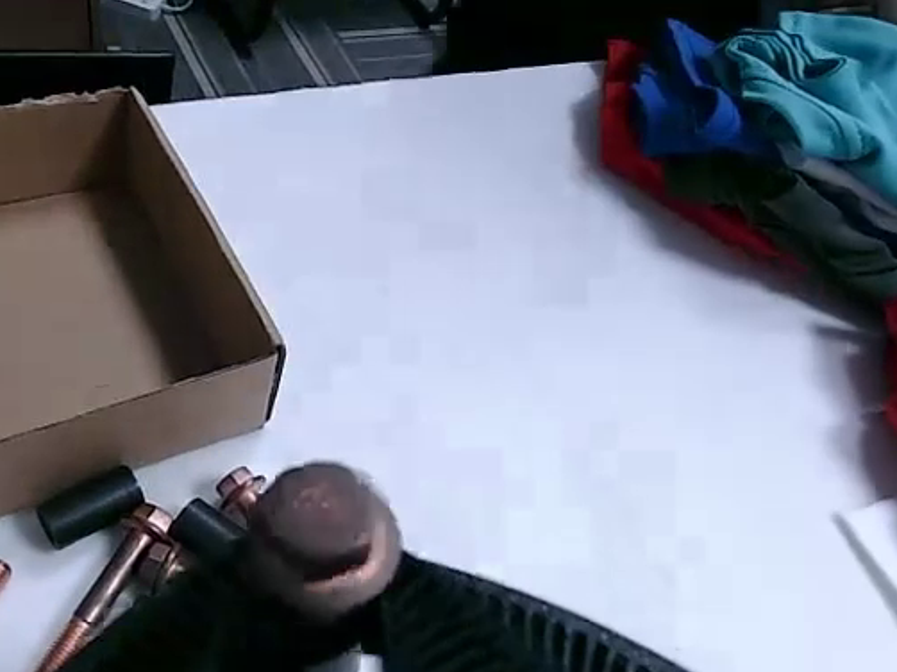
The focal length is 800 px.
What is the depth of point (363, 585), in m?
0.117
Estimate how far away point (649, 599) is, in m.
0.319
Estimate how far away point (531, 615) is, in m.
0.115
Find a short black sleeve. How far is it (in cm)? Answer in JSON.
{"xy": [92, 504], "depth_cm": 28.2}
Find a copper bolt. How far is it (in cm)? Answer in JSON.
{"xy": [104, 592], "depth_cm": 27.4}
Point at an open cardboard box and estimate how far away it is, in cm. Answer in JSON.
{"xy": [49, 449], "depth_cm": 26.5}
